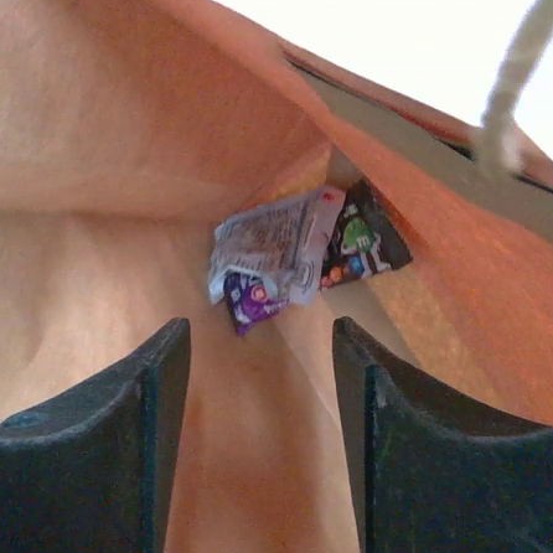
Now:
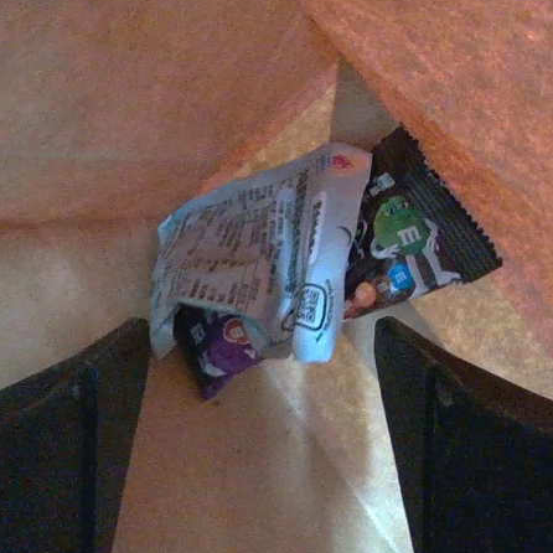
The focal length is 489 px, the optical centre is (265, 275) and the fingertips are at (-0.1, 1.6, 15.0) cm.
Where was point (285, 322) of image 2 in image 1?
[288, 283]
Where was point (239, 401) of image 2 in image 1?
[257, 339]
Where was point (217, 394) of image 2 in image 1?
[244, 335]
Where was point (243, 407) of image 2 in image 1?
[259, 342]
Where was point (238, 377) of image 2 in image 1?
[257, 324]
